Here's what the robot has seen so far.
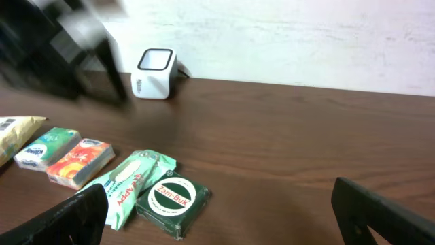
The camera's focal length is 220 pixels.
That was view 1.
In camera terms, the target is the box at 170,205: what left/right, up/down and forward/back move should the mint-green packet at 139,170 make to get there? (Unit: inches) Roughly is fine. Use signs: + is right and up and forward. (2, -1, -1)
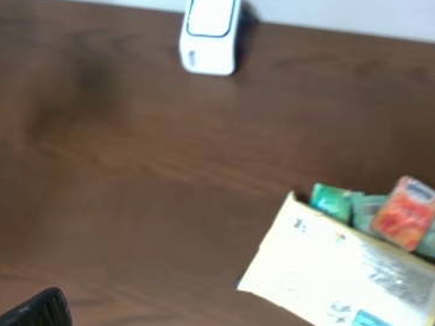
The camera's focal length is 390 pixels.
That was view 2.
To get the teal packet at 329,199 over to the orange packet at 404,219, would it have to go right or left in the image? right
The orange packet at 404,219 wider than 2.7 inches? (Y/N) N
